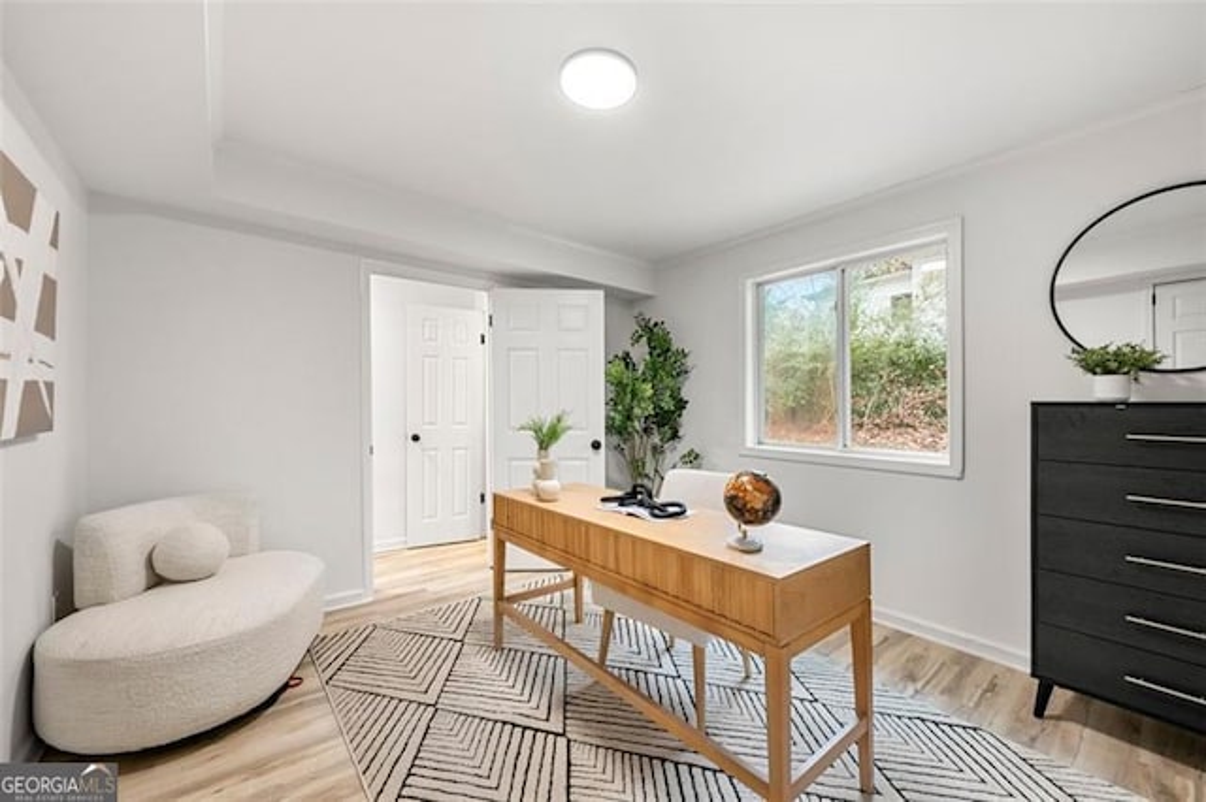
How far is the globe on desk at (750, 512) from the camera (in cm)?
156.9
